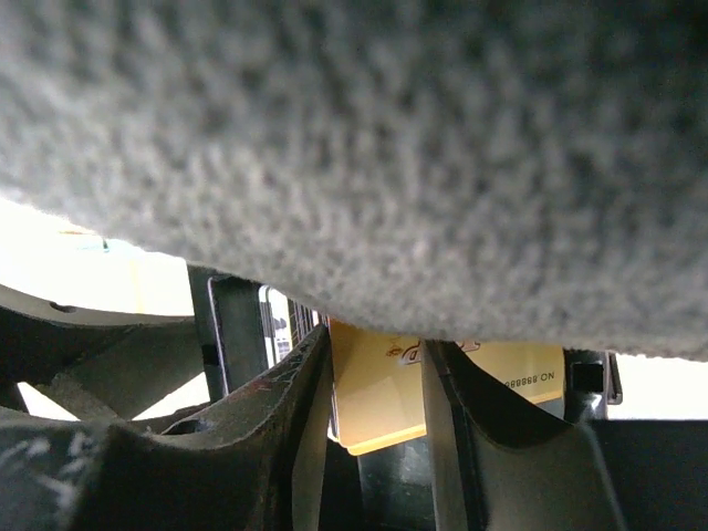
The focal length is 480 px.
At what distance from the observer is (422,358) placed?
0.470 feet

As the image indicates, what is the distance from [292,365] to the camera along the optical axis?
0.109 metres

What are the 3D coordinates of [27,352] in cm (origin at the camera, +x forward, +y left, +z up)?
(17.1, 11.1, -3.0)

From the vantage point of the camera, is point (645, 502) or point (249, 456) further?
point (249, 456)

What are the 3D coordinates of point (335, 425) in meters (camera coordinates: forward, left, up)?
(0.144, 0.005, -0.048)

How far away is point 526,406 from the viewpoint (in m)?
0.082

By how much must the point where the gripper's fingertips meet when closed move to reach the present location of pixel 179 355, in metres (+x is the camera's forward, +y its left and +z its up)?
(0.063, 0.083, -0.017)

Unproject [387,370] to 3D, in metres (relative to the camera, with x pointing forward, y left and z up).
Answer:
(0.145, -0.010, -0.032)

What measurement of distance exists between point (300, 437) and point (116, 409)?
152 millimetres

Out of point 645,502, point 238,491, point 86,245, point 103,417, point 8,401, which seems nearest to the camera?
point 645,502

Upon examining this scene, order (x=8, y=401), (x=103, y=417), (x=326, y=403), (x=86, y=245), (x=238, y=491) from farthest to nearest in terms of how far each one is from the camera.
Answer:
(x=86, y=245) > (x=103, y=417) > (x=8, y=401) > (x=326, y=403) > (x=238, y=491)

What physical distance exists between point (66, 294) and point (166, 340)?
143 mm

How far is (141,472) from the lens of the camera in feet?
0.127

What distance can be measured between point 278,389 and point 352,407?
2.16 inches

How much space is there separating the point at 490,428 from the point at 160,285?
0.236 m

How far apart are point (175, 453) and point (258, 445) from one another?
0.022 meters

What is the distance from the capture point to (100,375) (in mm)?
192

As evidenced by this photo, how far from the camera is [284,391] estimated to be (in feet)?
0.304

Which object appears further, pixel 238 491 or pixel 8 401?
pixel 8 401

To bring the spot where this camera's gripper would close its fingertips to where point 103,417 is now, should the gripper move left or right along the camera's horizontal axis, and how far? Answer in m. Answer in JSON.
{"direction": "left", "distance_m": 0.111}

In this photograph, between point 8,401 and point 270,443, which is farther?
point 8,401

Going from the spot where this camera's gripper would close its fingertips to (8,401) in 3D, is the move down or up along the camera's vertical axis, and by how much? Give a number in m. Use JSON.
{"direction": "down", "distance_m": 0.025}

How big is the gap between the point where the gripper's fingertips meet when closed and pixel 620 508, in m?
0.118

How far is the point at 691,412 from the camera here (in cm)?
16.8

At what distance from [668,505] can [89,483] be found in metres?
0.038

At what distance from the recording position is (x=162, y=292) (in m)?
0.271

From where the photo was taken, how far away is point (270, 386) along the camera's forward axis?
97 millimetres
